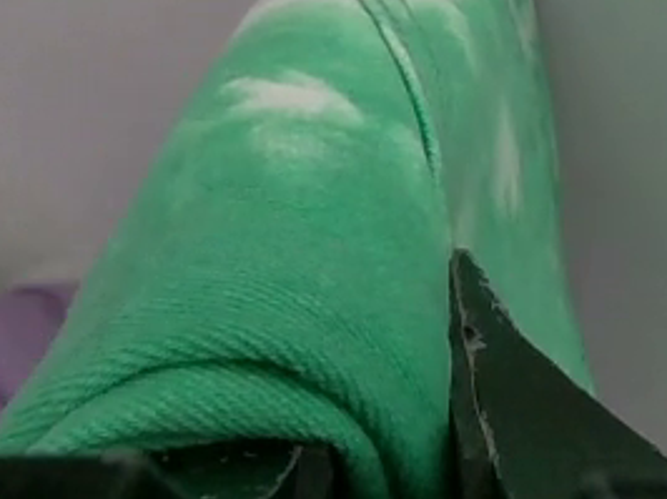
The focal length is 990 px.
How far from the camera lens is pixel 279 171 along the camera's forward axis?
99mm

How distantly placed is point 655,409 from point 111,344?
1.134 ft

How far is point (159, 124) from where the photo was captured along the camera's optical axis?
0.48 m

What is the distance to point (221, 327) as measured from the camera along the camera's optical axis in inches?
3.21

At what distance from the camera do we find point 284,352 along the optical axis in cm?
8.0

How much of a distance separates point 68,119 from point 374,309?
0.46 meters

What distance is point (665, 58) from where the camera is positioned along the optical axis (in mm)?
277

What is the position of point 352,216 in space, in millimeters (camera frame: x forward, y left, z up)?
(96, -2, 3)

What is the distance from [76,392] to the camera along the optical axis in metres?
0.08

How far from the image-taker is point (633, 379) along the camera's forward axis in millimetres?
388

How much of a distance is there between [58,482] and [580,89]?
0.29 m

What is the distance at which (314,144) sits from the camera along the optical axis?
103mm

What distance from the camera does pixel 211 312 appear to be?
83mm

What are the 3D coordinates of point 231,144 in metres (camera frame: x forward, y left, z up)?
(0.103, 0.010, 0.011)

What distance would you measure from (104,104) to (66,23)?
0.149 ft

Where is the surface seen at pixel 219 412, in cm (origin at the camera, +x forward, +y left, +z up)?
(7.6, 0.8, -1.2)

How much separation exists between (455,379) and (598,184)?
0.814 ft
